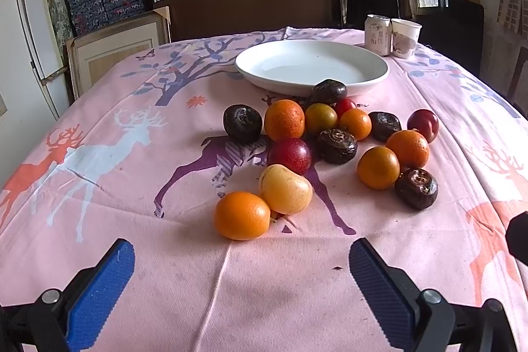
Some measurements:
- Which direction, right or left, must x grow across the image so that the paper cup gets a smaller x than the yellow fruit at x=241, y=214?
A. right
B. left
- B
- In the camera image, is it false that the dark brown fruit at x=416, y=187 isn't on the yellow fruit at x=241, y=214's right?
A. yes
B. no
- A
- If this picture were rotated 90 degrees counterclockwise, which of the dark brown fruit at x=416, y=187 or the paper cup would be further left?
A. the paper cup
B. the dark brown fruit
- A
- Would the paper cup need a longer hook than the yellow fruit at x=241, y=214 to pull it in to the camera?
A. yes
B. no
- A
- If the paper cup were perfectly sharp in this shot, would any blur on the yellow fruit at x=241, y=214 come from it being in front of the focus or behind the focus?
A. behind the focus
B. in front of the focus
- B
